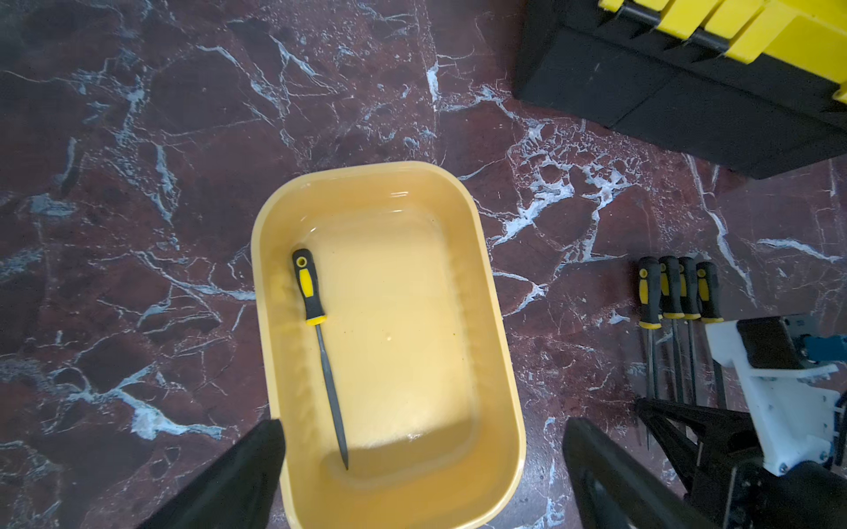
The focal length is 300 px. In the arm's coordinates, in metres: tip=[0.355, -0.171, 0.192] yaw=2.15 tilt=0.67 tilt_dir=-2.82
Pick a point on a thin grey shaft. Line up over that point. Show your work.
Thin grey shaft: pixel (324, 359)
Spot straight below the gripper: (383, 360)
Error right in the picture ≈ -0.051 m
Error up in the picture ≈ 0.003 m
Picture right, in the arm's axes = (cos(yaw), sin(yaw)) = (cos(2.15), sin(2.15)) = (-0.547, 0.837)
Picture up, in the arm's axes = (-sin(yaw), cos(yaw)) = (-0.837, -0.547)
Move = error right × picture right + error up × picture up = -0.051 × (-0.547, 0.837) + 0.003 × (-0.837, -0.547) = (0.025, -0.044) m
Target = tip + move = (0.355, -0.171) + (0.025, -0.044) = (0.380, -0.215) m
Distance to move = √(0.025² + (-0.044)²) = 0.051 m
Lined up before the move (within 0.02 m)? 0.051 ≥ 0.02, so no
